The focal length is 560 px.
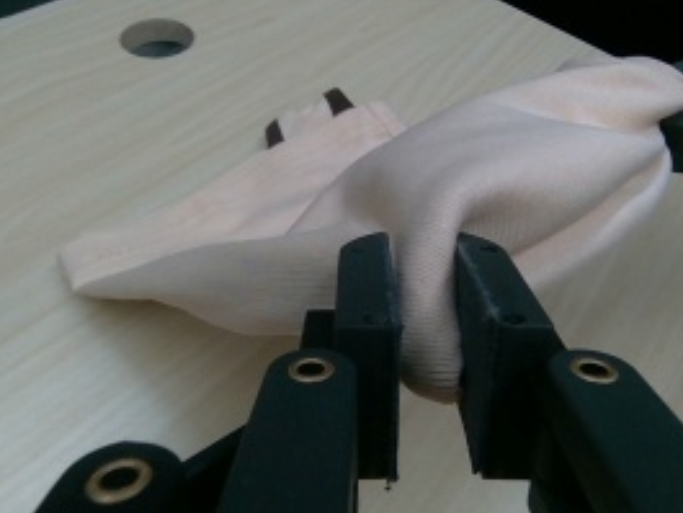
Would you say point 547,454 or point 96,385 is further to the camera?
point 96,385

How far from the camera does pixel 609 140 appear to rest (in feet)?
0.442

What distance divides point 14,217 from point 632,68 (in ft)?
0.937

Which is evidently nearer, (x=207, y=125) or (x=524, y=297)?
(x=524, y=297)

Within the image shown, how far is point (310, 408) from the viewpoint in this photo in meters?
0.064

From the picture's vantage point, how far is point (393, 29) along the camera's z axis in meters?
0.425

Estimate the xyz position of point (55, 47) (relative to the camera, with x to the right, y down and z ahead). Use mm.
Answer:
(-191, -140, 379)

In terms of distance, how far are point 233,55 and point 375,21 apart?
0.117m

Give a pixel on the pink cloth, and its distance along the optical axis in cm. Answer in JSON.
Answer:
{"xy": [493, 176], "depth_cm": 11.6}

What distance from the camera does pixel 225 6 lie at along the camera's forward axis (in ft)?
1.403

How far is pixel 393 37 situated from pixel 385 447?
0.391 meters

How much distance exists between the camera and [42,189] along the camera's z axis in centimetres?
30.3

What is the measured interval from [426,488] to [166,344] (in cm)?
12.8

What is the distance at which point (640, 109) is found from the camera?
0.512 ft

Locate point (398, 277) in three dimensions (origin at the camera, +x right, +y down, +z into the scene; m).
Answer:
(0.010, 0.004, 0.102)

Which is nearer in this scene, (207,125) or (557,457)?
(557,457)

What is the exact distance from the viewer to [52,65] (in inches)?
14.43

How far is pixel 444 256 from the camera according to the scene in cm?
10.0
